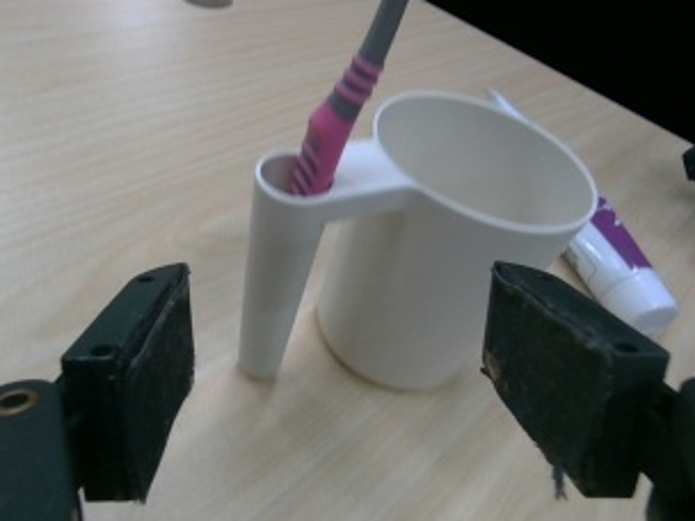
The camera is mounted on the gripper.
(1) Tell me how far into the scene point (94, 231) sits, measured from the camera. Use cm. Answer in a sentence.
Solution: Point (94, 231) lies at roughly 22.4cm from the camera.
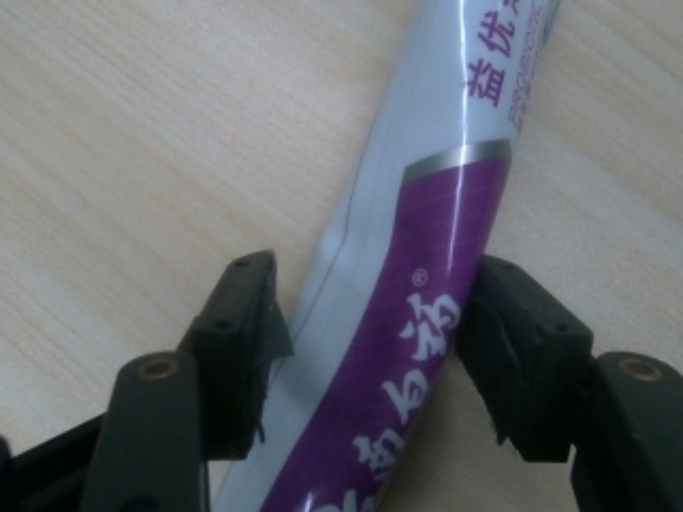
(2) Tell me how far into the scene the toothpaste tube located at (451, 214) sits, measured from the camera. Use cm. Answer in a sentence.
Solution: The toothpaste tube located at (451, 214) lies at roughly 8.1cm from the camera.
